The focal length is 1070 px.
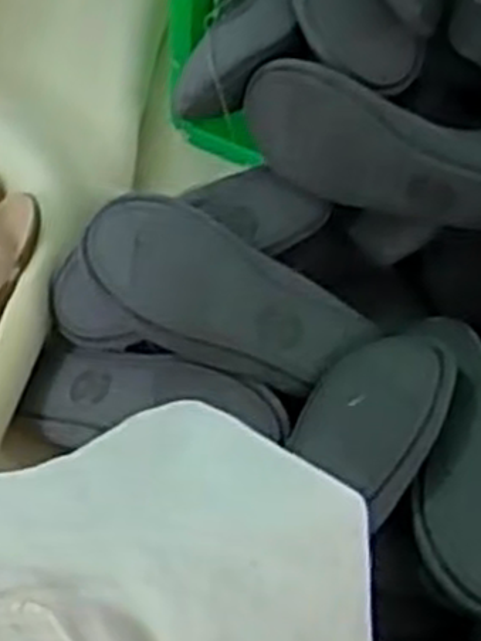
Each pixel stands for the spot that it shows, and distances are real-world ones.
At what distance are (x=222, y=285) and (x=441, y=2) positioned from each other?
10.46 inches

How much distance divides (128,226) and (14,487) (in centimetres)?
40.6

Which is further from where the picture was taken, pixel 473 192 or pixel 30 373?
pixel 30 373

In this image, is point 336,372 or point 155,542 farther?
point 336,372

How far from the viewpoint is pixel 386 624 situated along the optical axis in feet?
2.542

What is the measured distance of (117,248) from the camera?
79.3 centimetres

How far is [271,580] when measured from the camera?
38.2 centimetres

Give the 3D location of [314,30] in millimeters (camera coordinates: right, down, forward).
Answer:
(57, -226, 849)

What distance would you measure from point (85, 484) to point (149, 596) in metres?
0.063

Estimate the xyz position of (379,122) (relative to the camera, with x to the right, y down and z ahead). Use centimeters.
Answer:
(10.1, -14.5, 79.9)

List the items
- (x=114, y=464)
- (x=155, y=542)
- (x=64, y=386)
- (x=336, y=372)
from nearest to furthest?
(x=155, y=542), (x=114, y=464), (x=336, y=372), (x=64, y=386)

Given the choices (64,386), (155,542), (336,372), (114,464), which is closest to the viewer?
(155,542)

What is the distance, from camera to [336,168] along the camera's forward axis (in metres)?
0.819

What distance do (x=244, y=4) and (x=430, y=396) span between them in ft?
1.153

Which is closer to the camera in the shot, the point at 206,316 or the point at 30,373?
the point at 206,316

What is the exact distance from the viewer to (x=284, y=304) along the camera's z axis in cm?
79.4

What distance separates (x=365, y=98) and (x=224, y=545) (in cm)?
49.9

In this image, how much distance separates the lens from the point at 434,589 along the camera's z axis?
29.00 inches

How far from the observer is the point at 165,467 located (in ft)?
1.345

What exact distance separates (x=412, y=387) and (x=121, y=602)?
1.373ft

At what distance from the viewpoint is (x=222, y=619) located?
36.9 cm

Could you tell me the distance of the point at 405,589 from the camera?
0.746 meters

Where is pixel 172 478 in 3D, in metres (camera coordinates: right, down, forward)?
(-0.026, 0.060, 0.402)
